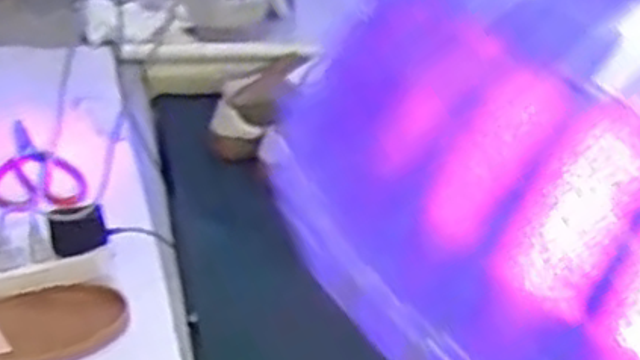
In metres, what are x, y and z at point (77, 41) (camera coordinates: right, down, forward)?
(-0.369, -0.212, 1.404)

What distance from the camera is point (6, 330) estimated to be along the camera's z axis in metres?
0.895

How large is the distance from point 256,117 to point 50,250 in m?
0.442

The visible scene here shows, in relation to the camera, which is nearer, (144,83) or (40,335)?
(40,335)

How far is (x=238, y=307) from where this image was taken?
1134 mm

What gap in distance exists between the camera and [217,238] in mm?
1235

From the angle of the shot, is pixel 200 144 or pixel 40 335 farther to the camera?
pixel 200 144

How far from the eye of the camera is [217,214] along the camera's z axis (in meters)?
1.278

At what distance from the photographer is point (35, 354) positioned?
85.7 centimetres

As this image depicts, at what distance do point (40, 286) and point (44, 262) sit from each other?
0.027 meters

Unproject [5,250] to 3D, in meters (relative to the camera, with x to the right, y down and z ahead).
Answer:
(-0.320, 0.071, 0.918)

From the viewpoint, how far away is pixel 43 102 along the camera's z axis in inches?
47.30

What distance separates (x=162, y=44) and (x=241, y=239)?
1.220 ft

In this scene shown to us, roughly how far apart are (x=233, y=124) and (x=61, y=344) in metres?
0.486

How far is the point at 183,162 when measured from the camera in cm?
136.6

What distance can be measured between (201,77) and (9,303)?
612 millimetres

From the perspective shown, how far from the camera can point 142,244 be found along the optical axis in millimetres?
958

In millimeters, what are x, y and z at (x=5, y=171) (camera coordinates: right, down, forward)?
(-380, -11, 1095)

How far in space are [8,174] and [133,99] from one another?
340 millimetres

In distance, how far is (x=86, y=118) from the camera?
1.283 metres
